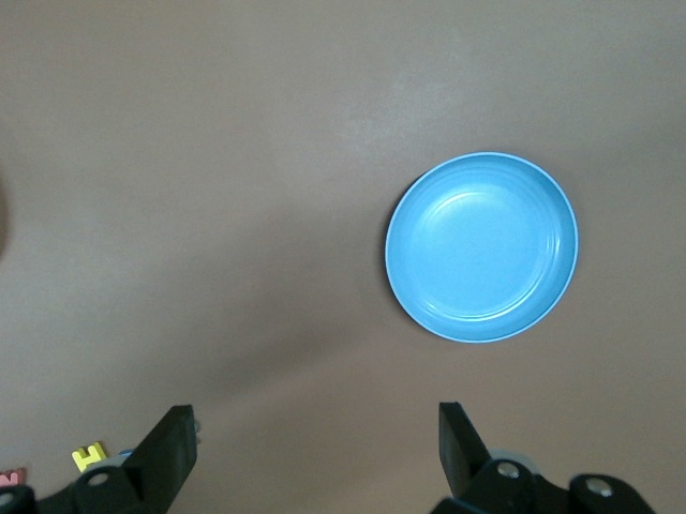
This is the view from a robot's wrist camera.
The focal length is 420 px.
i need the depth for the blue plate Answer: 44.2 centimetres
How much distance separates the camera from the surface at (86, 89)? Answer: 41.7 centimetres
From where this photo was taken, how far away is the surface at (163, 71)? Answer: 41.4 centimetres
